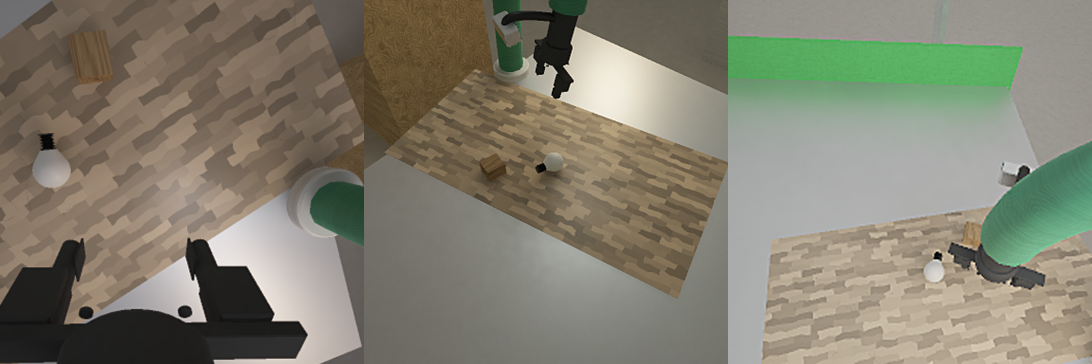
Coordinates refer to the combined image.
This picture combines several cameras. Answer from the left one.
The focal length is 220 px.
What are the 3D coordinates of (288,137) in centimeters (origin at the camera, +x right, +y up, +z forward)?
(12.4, 5.7, 30.6)

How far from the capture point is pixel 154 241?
290mm

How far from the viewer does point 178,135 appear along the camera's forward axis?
26.9cm

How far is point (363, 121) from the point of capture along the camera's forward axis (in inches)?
42.39

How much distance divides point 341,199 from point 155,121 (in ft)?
0.72

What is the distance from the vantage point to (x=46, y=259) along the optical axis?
0.26 m

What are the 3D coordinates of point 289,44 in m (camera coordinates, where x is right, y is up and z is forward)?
(0.116, 0.158, 0.281)

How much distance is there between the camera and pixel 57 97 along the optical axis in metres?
0.22

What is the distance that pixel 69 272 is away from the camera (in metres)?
0.10

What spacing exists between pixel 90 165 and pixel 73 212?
6.4 cm

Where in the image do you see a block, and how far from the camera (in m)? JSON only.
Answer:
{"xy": [91, 56], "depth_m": 0.201}

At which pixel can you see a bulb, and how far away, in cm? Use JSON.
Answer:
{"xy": [50, 165], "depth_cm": 20.4}

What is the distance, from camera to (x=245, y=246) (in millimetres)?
326

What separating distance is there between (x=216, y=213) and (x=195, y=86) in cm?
15.9

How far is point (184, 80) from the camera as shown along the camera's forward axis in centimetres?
25.7
